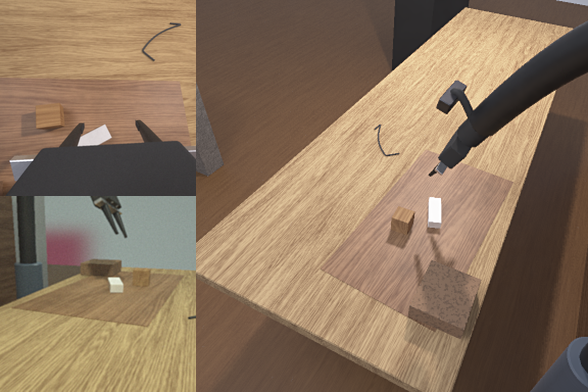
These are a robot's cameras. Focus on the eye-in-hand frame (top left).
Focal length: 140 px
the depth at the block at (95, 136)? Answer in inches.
10 inches
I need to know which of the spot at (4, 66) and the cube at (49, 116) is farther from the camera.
the spot at (4, 66)
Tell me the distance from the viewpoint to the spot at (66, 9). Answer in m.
0.34 metres
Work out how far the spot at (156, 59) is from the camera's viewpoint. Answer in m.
0.32 metres
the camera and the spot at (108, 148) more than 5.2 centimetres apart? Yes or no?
yes
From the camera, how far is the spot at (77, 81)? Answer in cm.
29 centimetres
